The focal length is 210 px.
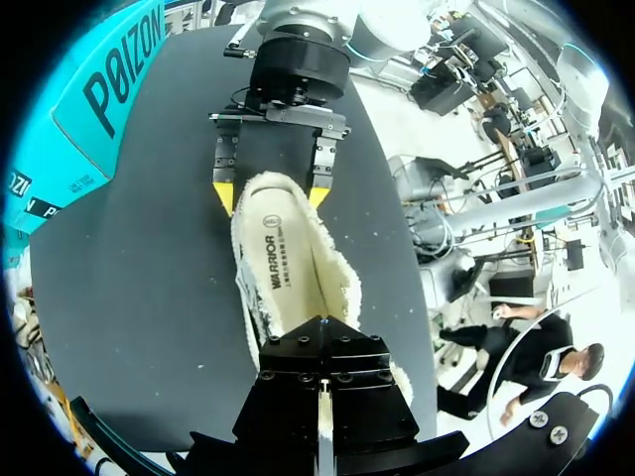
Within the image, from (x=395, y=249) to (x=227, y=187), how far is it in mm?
229

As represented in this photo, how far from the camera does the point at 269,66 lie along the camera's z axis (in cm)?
9.4

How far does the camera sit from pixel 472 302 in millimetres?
1478

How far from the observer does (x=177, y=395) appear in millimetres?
149

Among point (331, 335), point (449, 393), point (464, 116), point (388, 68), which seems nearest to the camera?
point (331, 335)

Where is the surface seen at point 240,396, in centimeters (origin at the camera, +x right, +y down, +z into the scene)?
(-9.4, 17.4, 17.9)

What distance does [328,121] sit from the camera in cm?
17.2

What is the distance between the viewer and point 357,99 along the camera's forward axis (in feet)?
1.029

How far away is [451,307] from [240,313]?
5.443ft

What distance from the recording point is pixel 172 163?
185 millimetres

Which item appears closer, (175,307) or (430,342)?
(175,307)

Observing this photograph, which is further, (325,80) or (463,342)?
(463,342)

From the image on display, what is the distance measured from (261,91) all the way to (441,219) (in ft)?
3.300

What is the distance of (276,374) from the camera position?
68 millimetres

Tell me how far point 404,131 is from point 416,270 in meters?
1.631

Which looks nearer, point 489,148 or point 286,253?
point 286,253

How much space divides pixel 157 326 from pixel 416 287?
1.146ft

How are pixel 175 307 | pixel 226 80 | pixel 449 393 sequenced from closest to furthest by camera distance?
pixel 175 307
pixel 226 80
pixel 449 393

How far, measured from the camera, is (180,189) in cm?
18.7

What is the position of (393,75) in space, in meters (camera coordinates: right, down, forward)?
(0.614, -1.475, 1.325)

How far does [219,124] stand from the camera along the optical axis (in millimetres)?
147

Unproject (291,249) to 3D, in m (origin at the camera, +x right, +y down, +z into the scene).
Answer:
(-0.028, 0.005, 0.185)

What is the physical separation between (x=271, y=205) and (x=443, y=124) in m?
2.574
